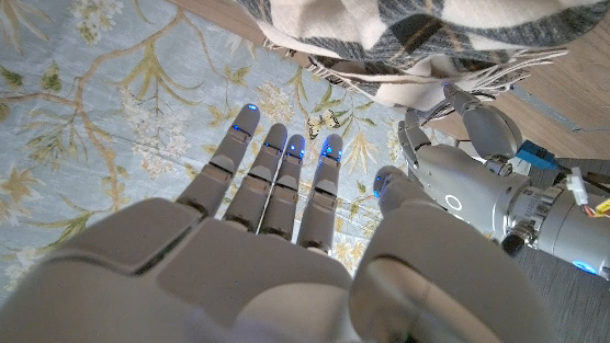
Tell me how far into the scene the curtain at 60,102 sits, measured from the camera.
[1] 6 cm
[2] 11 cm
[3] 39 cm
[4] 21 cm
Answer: 3
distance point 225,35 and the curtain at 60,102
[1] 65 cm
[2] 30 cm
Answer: 2
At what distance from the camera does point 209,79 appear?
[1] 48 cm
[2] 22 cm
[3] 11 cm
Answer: 1
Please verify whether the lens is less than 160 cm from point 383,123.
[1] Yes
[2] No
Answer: 1
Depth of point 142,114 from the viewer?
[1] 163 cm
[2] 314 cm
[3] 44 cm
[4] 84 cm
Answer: 3
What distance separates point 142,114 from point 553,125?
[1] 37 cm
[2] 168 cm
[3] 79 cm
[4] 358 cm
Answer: 3
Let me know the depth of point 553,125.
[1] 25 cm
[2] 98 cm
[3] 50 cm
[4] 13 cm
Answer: 3
